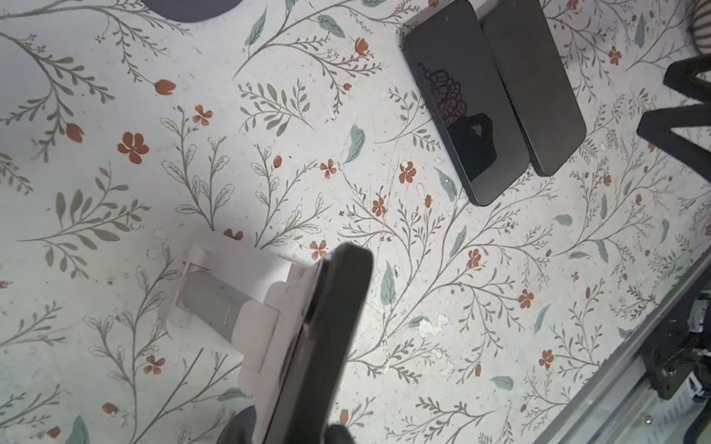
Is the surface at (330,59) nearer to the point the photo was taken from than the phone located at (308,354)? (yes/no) no
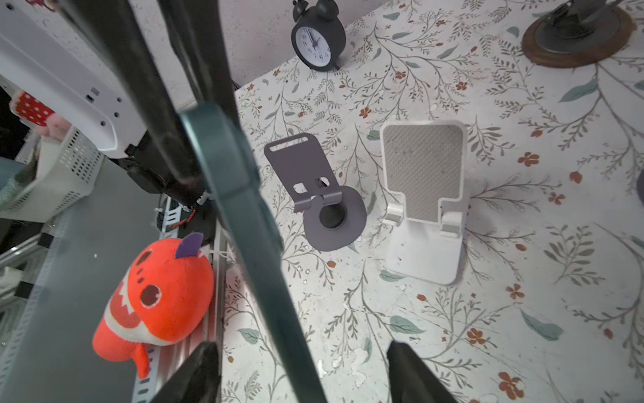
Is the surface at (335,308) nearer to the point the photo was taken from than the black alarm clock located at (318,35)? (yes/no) yes
